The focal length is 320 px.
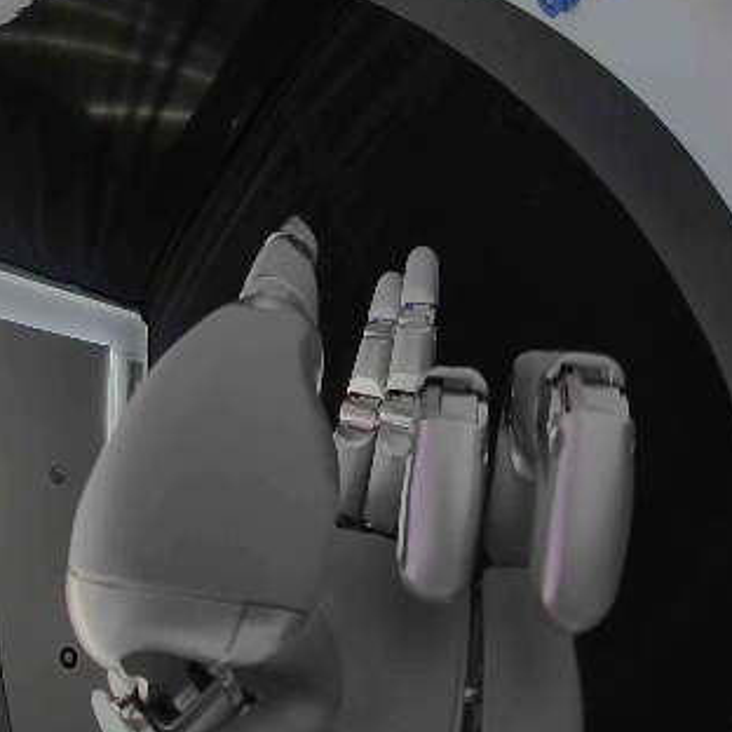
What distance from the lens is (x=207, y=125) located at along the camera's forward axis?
2.879ft

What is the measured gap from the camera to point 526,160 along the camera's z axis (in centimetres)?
39.7

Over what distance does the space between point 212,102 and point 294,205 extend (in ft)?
1.681

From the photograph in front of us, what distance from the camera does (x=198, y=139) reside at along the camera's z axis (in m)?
0.909

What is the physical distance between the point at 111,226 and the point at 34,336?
68.3 centimetres

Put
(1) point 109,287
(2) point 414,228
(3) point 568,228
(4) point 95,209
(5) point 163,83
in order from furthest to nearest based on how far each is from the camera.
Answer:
(1) point 109,287, (4) point 95,209, (5) point 163,83, (2) point 414,228, (3) point 568,228

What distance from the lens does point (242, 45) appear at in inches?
28.07

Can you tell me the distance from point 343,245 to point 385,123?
0.220m

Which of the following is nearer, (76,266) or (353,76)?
(353,76)

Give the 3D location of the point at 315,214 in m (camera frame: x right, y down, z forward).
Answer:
(-0.107, -0.271, 0.669)

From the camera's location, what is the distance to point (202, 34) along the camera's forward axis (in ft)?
2.136

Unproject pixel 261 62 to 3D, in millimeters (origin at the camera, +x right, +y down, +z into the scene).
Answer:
(-290, -759, 768)

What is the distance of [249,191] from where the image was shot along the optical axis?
86.2 cm

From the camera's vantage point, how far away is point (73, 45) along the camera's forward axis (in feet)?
1.541

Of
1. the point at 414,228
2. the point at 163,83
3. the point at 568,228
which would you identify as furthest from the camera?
the point at 163,83

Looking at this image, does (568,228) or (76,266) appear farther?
(76,266)

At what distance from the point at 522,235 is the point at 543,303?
0.079 metres

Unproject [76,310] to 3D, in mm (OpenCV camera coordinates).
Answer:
(-1553, -225, 1230)

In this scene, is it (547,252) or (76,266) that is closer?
(547,252)

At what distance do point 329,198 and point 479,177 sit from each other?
0.333 metres

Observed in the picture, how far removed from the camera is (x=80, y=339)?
3.982 feet

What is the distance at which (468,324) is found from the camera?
1.457 feet

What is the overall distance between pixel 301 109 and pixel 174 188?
658mm
